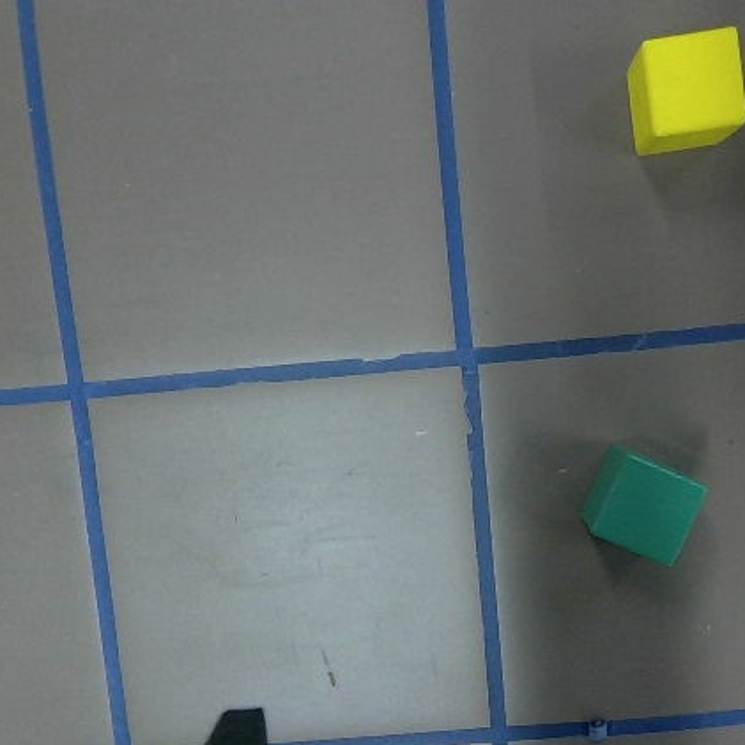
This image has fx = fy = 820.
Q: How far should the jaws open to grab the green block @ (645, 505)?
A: Side to side, the width of the green block @ (645, 505) is about 5.8 cm.
